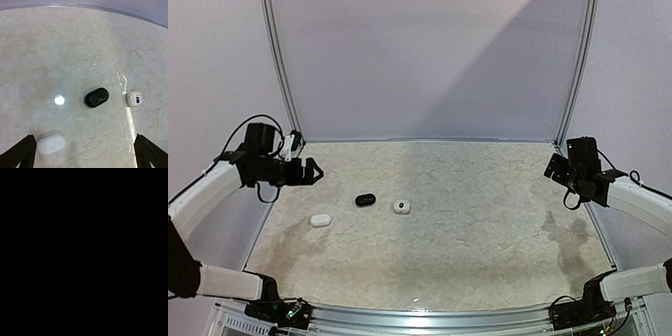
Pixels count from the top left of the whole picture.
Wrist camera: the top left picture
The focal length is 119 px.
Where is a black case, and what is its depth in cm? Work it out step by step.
Location: (96, 97)
Edges: (85, 104), (107, 91)
Apparent size = sqrt((107 - 85)**2 + (104 - 91)**2) = 26 px
Real size ~ 6.5 cm
Depth = focal length * real size / apparent size = 119 * 6.5 / 26 = 29.8 cm
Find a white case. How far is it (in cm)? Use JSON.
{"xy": [51, 143], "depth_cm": 22.8}
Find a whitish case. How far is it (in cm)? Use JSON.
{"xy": [134, 99], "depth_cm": 32.2}
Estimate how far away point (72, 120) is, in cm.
28.0
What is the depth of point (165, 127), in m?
0.36
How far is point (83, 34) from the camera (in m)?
0.36
